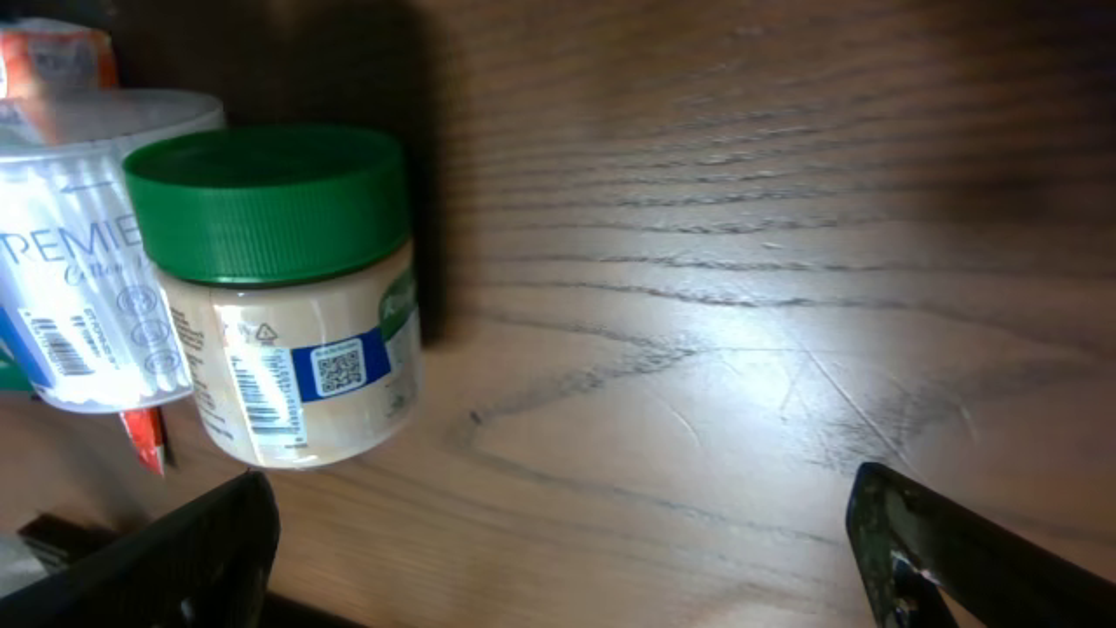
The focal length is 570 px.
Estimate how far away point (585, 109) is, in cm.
14.0
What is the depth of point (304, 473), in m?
0.28
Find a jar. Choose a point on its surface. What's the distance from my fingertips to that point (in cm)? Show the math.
Where the fingertips would meet: at (551, 519), depth ≈ 9.5 cm
Jar: at (269, 203), depth ≈ 12.3 cm
Ahead = object depth - fingertip depth = 12.3 - 9.5 = 2.8 cm
Right of the fingertips ≈ -6.2 cm
Down from the fingertips ≈ -5.8 cm
Total distance = √(ahead² + right² + down²) = √(2.8² + (-6.2)² + (-5.8)²) = 8.9 cm
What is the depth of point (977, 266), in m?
0.12
